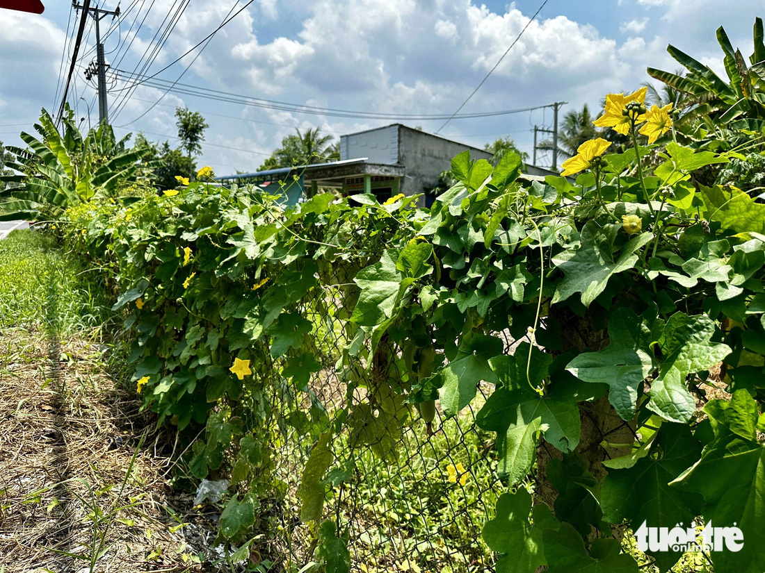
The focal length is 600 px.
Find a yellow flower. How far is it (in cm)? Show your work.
Position in the image: (619, 112)
Edge pixels: (599, 127), (647, 89)
Size in the image = sqrt((647 - 599)**2 + (127 - 89)**2) = 61 px
Real size ~ 8.2 cm
Distance from the camera = focal length * real size / size in the image = 600 * 8.2 / 61 = 80.7 cm
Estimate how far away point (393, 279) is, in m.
0.838
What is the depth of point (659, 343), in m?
0.794
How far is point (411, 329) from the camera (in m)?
0.847
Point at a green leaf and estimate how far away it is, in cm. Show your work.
Position in the image: (529, 412)
Edge pixels: (521, 479), (535, 348)
Size in the image = sqrt((535 - 521)**2 + (479 - 348)**2) = 132 px
Real size ~ 17.7 cm
Distance from the camera = focal length * real size / size in the image = 600 * 17.7 / 132 = 80.5 cm
